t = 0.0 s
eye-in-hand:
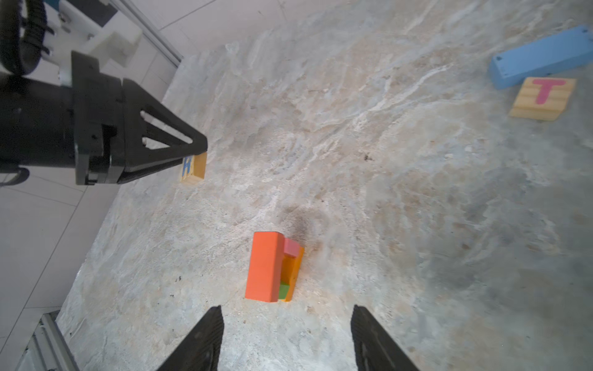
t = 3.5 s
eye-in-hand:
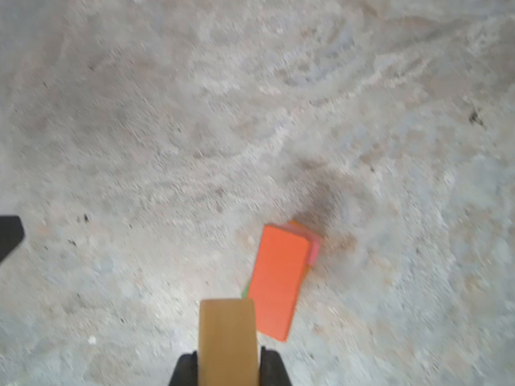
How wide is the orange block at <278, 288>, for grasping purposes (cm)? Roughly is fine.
Something like 3 centimetres.
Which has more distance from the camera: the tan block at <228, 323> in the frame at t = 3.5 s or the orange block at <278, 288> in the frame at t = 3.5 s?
I'd go with the orange block.
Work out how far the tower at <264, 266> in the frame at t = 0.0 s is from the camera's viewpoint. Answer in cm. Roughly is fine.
The camera is 20 centimetres from the tower at <264, 266> in the frame at t = 0.0 s.
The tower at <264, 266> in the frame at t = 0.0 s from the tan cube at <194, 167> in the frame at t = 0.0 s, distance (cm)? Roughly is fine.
My estimate is 12 centimetres.
